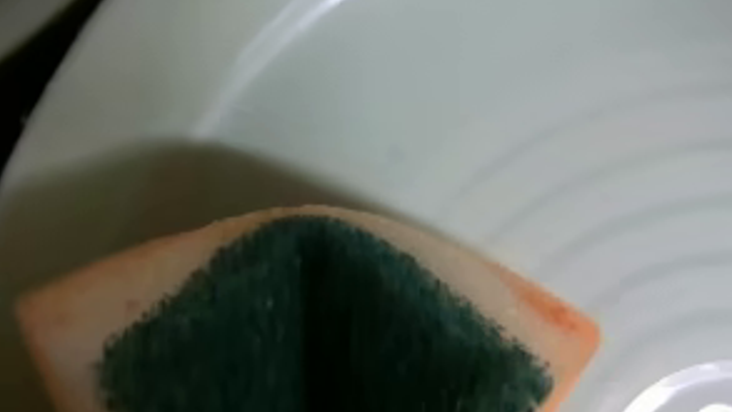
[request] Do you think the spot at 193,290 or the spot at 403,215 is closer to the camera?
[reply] Checking the spot at 193,290 against the spot at 403,215, the one with less depth is the spot at 193,290.
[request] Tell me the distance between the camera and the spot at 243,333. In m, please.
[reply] The spot at 243,333 sits 0.066 meters from the camera.
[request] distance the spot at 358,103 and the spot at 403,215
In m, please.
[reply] The spot at 358,103 and the spot at 403,215 sit about 0.015 meters from each other.
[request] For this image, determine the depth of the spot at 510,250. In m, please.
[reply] Measured from the camera, the spot at 510,250 is 0.105 meters away.
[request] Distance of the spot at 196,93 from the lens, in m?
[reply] From the lens, the spot at 196,93 is about 0.096 meters away.
